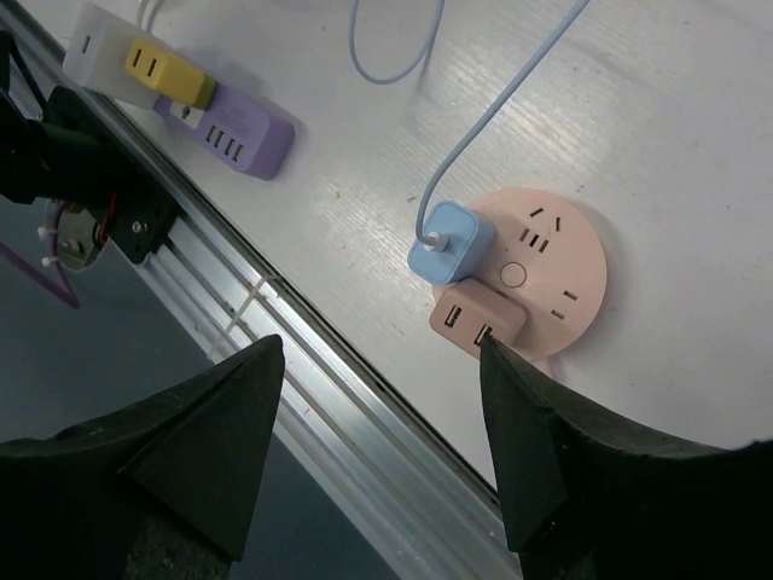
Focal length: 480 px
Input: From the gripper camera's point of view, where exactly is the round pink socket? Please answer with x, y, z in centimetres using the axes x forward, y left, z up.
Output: (26.5, -8.4, 1.4)
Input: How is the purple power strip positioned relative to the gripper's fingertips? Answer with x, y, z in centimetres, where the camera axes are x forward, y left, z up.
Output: (19.8, 11.1, 13.4)
